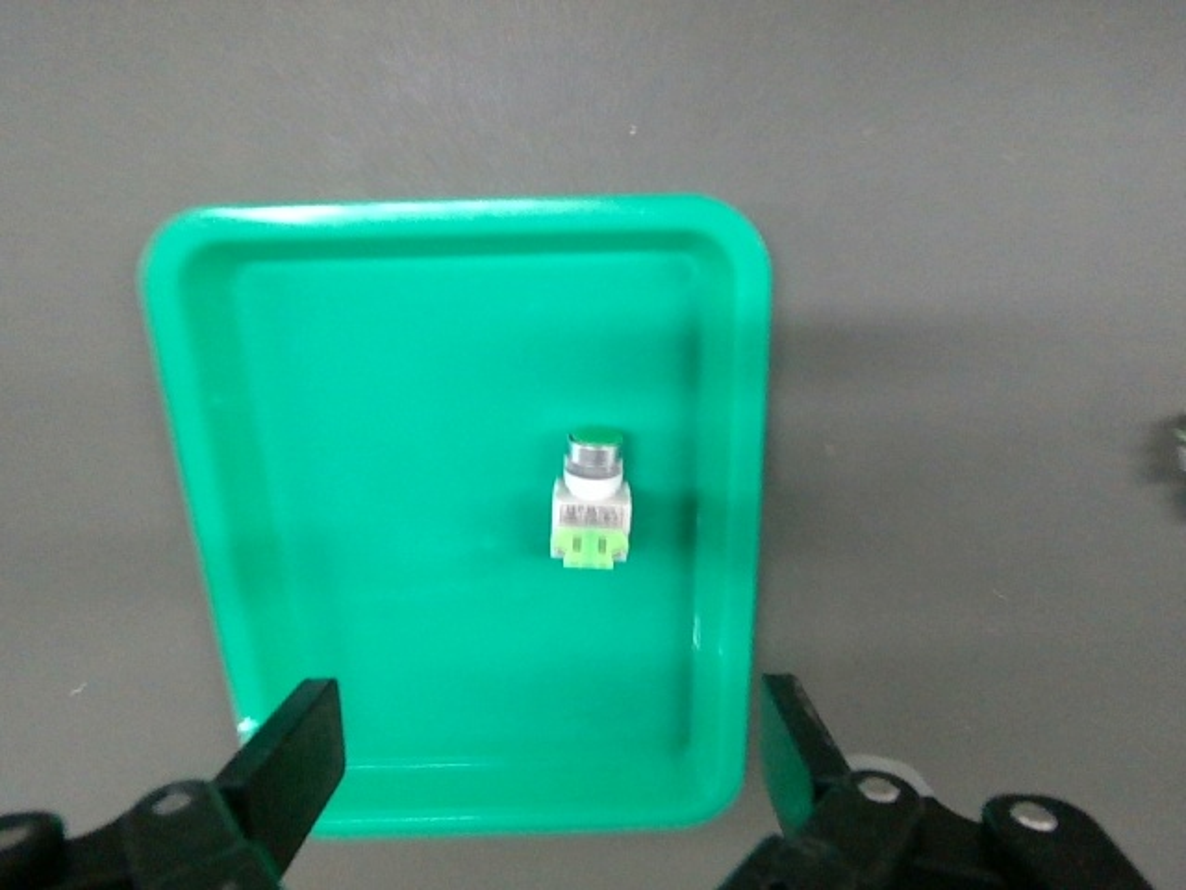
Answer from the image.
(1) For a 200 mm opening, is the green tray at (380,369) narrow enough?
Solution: No.
